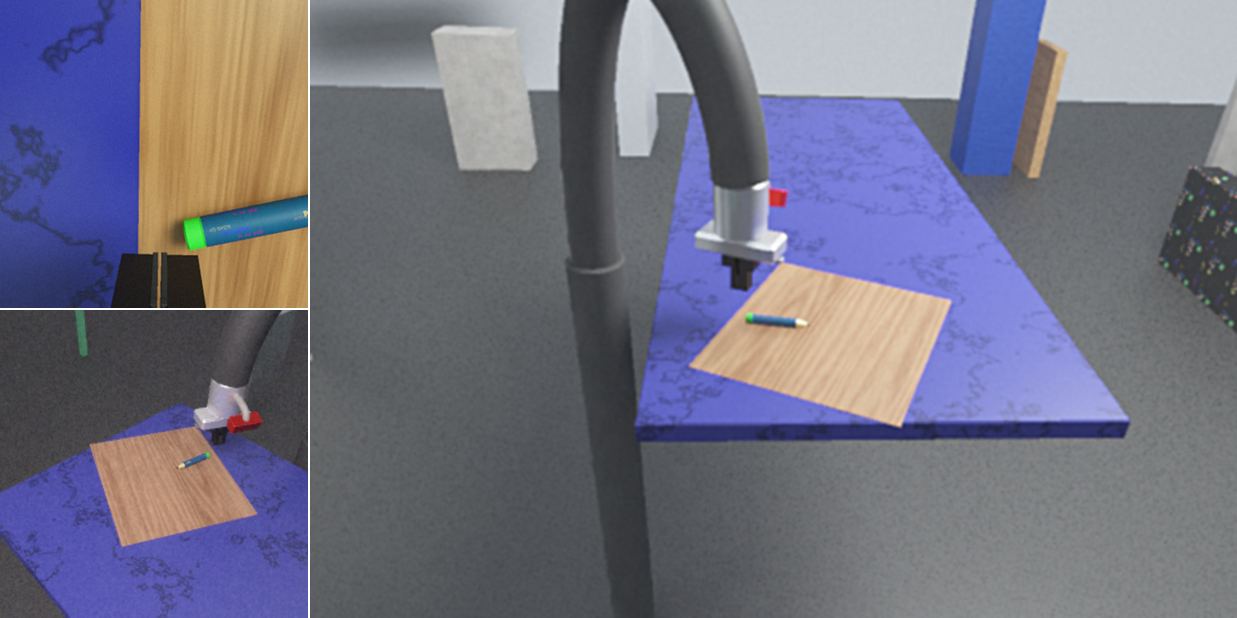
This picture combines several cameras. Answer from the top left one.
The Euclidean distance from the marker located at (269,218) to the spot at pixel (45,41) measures 12.4 centimeters.
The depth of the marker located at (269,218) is 14.2 centimeters.
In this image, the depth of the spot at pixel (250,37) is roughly 13.0 centimeters.
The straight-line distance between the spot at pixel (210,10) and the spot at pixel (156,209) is 9.2 centimeters.
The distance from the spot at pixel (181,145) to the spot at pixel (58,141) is 5.6 centimeters.
